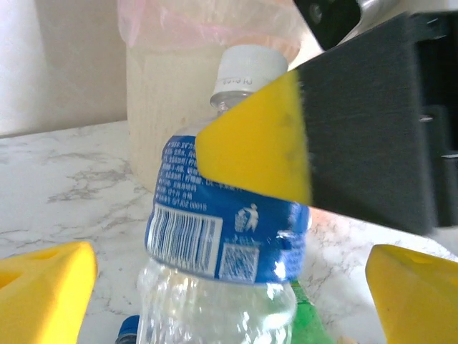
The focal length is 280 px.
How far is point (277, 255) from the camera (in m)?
0.092
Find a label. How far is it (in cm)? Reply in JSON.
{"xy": [215, 231], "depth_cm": 8.9}
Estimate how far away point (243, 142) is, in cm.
7.9
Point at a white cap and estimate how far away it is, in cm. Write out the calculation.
Position in the image: (248, 67)
Edge pixels: (218, 70), (288, 65)
Size in the image = sqrt((288 - 218)**2 + (70 - 65)**2) = 70 px
Real size ~ 2.9 cm
Depth = focal length * real size / size in the image = 280 * 2.9 / 70 = 11.6 cm
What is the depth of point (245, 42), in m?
0.283
